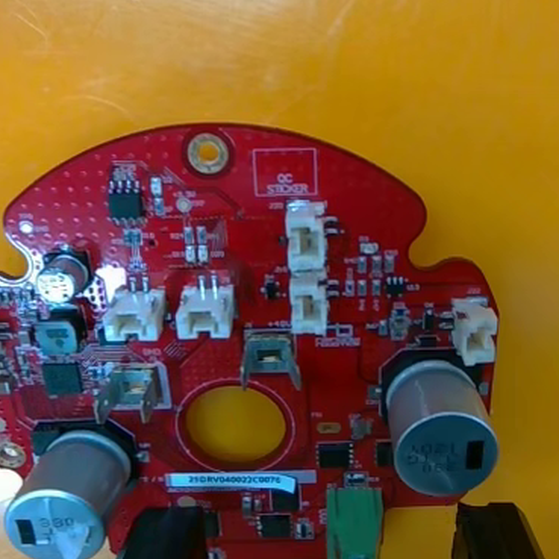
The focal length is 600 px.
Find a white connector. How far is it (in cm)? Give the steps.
Position in the image: (473, 334)
Endpoints: (473, 364), (476, 302)
Size in pixels = sqrt((476 - 473)**2 + (364 - 302)**2) = 62 px
Actual size ~ 1.0 cm
Depth = focal length * actual size / size in pixels = 600 * 1.0 / 62 = 9.7 cm
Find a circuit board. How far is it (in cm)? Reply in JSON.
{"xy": [135, 282], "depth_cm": 9.6}
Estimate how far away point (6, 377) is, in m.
0.103
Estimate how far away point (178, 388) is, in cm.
10.4
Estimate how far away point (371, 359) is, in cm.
10.3
